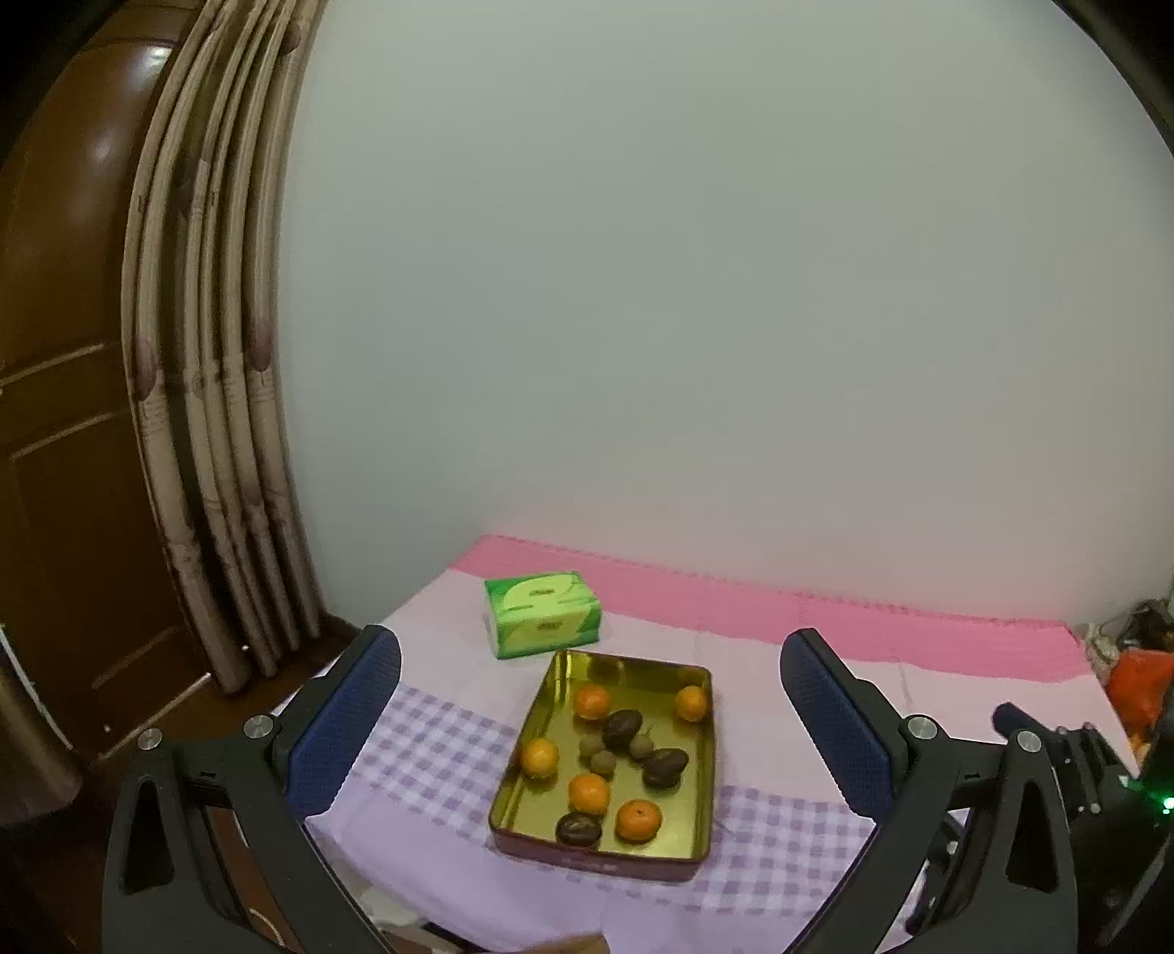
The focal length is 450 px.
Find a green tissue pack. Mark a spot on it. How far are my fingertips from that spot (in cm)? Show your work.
Where the fingertips would meet: at (588, 615), depth ≈ 13.1 cm
Green tissue pack: at (552, 610), depth ≈ 52.9 cm
Forward = object depth - fingertip depth = 52.9 - 13.1 = 39.8 cm
Right of the fingertips ≈ -4.4 cm
Down from the fingertips ≈ 10.0 cm
Distance = √(forward² + right² + down²) = √(39.8² + (-4.4)² + 10.0²) = 41.3 cm
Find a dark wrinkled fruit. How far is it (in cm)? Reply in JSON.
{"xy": [577, 829], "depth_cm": 29.6}
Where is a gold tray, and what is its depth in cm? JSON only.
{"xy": [527, 809], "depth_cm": 33.0}
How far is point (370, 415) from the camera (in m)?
0.85
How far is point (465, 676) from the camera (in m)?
0.49
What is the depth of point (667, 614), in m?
0.62
